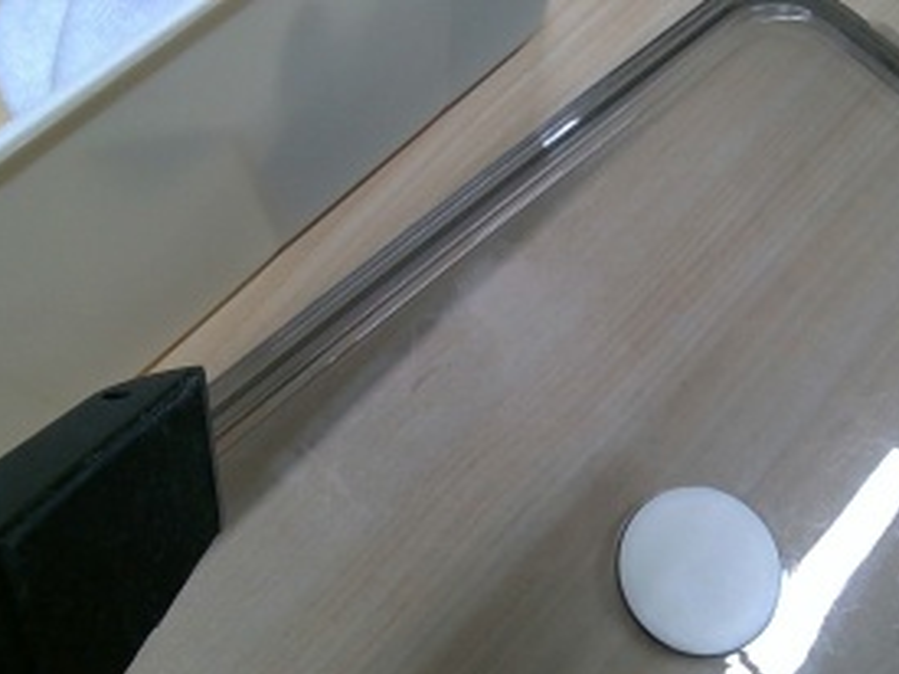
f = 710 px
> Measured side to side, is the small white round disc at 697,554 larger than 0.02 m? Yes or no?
yes
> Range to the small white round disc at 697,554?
around 15 cm
